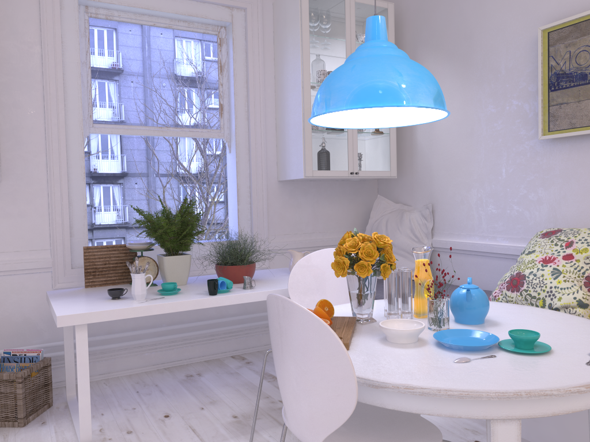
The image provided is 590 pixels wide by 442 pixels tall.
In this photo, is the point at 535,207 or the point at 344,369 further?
the point at 535,207

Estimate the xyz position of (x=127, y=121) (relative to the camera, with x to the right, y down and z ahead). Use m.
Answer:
(-1.12, -0.67, 3.43)

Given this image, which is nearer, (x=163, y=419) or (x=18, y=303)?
(x=163, y=419)

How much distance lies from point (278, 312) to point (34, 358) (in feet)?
6.50

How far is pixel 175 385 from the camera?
3052 mm

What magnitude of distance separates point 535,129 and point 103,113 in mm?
2692

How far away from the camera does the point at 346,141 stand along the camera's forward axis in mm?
3641

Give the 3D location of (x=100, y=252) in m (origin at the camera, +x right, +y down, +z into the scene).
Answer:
(-1.11, 0.18, 2.93)

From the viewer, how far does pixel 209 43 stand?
12.1 ft

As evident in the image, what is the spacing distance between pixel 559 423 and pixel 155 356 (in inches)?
94.3

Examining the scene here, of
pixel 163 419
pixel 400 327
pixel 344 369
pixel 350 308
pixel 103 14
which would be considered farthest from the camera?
pixel 103 14

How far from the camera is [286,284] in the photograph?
2.85m

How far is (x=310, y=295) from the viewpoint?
2566 mm

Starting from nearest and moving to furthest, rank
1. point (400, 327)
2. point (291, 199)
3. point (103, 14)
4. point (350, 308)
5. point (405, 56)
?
point (400, 327), point (405, 56), point (350, 308), point (103, 14), point (291, 199)

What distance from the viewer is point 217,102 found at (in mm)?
3734

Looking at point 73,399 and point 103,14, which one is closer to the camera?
point 73,399

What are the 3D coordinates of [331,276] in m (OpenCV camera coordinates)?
(0.18, 0.28, 2.56)

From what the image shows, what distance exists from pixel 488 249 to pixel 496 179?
0.45m

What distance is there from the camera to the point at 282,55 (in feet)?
12.1

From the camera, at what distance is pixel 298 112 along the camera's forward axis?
3.51 m

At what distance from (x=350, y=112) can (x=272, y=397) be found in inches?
63.0

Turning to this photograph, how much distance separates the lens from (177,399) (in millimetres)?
2830

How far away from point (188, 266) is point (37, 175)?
108 centimetres
